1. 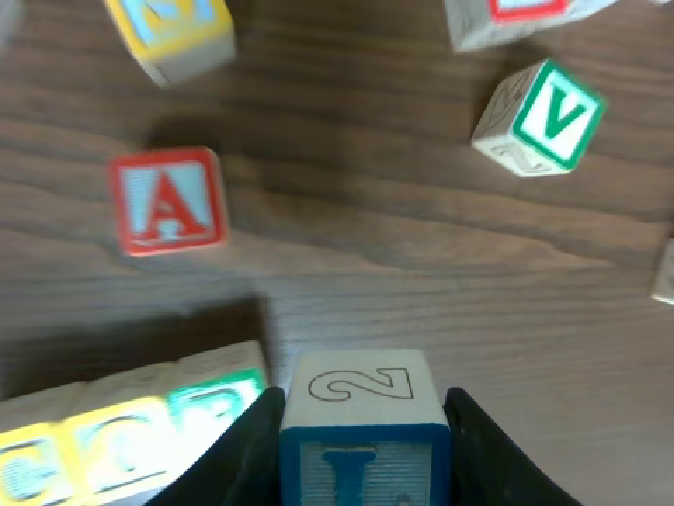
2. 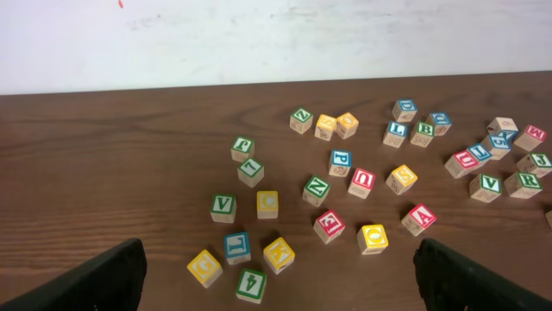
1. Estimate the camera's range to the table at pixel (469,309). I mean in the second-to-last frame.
192 mm.
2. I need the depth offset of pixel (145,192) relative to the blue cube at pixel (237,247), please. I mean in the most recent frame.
75 mm.
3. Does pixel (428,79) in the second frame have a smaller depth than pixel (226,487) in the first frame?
Nope.
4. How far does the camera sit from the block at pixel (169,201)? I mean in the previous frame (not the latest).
136 mm.
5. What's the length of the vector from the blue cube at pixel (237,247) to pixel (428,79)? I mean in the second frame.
548 mm.
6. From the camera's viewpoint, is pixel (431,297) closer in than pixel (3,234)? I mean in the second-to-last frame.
Nope.
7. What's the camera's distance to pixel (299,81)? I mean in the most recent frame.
598 mm.
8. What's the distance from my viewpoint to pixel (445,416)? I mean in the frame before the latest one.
77 mm.
